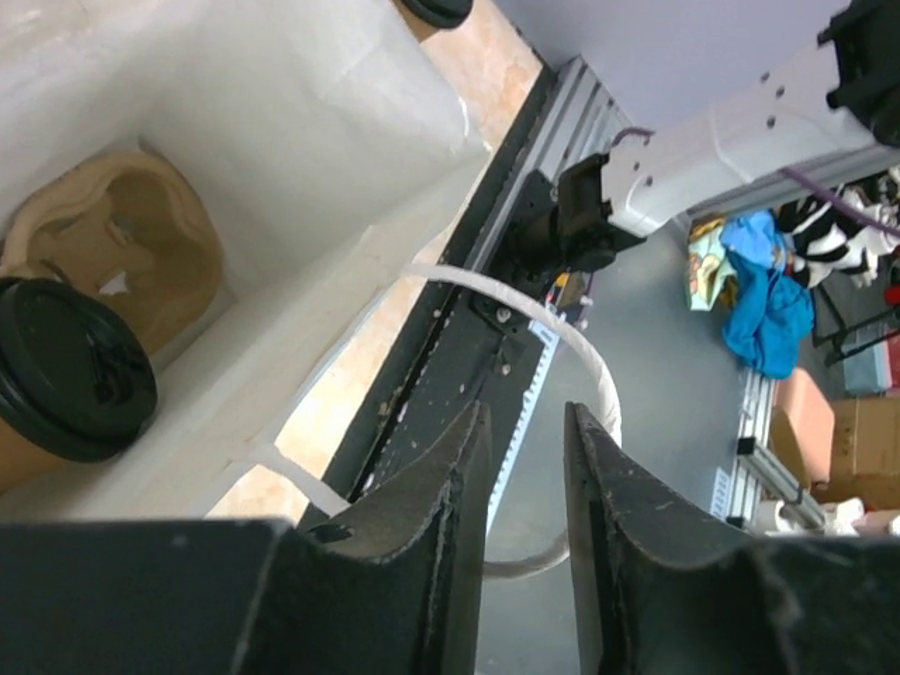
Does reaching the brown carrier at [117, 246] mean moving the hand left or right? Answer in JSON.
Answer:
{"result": "left"}
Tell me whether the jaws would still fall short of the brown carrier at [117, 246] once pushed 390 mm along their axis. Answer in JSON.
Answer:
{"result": false}
